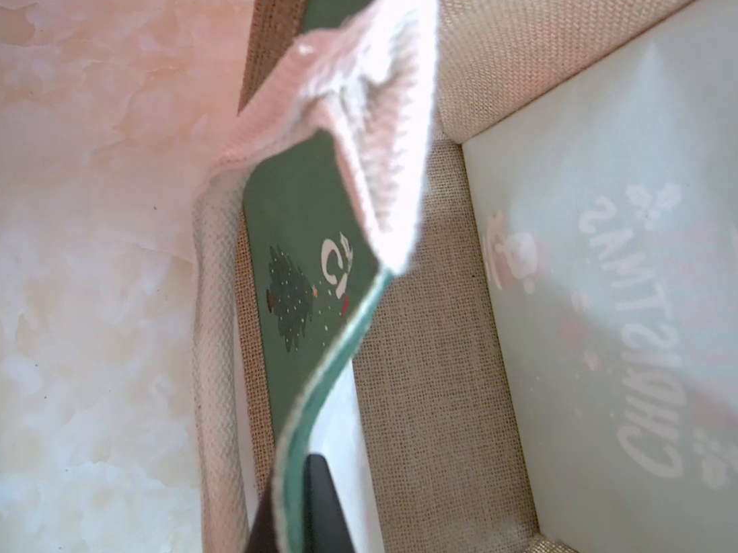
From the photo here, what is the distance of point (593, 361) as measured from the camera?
24.0 cm

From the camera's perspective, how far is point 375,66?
0.060 meters

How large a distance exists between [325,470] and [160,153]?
0.242 m

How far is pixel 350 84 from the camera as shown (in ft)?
0.199

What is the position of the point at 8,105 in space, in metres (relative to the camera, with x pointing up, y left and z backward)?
(0.099, 0.224, -0.241)

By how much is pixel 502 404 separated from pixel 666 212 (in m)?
0.160

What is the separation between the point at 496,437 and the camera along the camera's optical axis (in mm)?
312

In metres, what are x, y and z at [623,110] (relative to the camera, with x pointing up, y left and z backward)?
(0.064, -0.101, -0.194)

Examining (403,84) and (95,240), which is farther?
(95,240)

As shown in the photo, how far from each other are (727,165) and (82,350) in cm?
30.6

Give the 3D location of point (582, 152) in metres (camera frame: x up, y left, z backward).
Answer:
(0.054, -0.094, -0.216)

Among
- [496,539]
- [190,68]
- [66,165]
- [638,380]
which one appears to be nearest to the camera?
[638,380]

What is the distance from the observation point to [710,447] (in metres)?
0.203

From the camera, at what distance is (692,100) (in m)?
0.173

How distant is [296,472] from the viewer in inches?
2.97

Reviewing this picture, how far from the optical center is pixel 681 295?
0.196 meters

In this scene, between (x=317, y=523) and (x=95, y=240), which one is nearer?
(x=317, y=523)

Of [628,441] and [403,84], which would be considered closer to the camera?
[403,84]

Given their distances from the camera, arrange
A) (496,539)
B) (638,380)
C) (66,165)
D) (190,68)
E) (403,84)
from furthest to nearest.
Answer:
(496,539)
(190,68)
(66,165)
(638,380)
(403,84)

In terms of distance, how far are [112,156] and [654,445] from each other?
0.313 metres

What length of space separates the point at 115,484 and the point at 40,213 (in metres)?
0.153

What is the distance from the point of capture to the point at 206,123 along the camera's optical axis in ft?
0.910

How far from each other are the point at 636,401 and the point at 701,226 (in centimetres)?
7.9
